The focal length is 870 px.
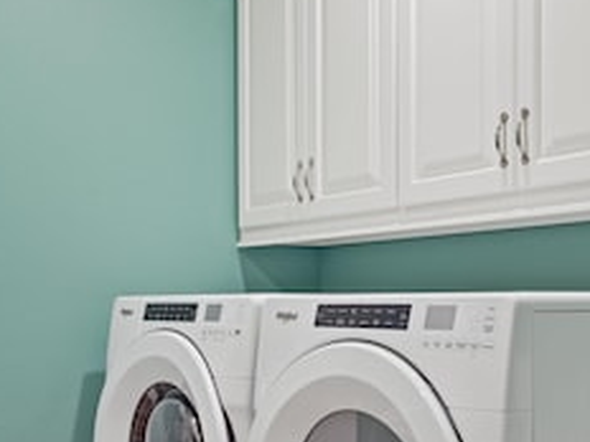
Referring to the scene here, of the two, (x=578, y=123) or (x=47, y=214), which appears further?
(x=47, y=214)

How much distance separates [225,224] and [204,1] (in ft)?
2.24

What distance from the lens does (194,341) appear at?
192 centimetres

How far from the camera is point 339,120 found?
2323 millimetres

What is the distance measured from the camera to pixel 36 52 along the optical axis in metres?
2.40

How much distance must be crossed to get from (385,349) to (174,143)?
135cm

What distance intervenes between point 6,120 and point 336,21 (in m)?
0.91

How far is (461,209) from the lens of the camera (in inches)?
77.9

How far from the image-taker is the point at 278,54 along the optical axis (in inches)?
101

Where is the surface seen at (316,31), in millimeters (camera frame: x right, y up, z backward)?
(54, 504, -2411)

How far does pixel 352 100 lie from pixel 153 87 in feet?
2.13

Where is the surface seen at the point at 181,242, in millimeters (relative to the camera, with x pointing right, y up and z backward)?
(-344, -68, -2617)

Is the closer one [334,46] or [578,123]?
[578,123]

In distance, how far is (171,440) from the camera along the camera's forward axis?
212 centimetres

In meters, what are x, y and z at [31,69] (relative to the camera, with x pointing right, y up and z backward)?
(-0.72, 0.41, -2.38)

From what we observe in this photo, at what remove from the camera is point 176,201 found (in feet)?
8.57

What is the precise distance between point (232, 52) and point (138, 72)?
0.34 m

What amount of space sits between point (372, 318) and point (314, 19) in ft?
3.81

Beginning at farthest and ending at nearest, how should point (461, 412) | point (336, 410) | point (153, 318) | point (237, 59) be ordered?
point (237, 59)
point (153, 318)
point (336, 410)
point (461, 412)

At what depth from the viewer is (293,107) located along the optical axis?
98.0 inches

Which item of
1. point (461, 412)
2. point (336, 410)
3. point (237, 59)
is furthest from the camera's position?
point (237, 59)

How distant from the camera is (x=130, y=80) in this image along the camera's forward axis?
8.38 feet

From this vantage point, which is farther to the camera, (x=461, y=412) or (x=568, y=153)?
(x=568, y=153)
